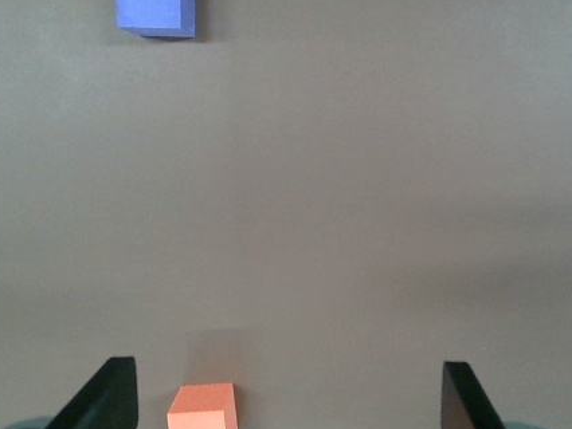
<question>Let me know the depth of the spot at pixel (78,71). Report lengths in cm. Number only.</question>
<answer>55.7</answer>
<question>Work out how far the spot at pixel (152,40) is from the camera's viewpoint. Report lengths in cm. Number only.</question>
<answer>54.7</answer>
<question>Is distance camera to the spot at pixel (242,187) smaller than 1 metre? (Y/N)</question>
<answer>Y</answer>
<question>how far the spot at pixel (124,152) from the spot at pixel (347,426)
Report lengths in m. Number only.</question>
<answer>0.408</answer>
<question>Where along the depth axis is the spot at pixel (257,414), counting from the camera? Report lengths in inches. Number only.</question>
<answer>24.8</answer>
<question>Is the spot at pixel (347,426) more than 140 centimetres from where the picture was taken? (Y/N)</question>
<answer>N</answer>
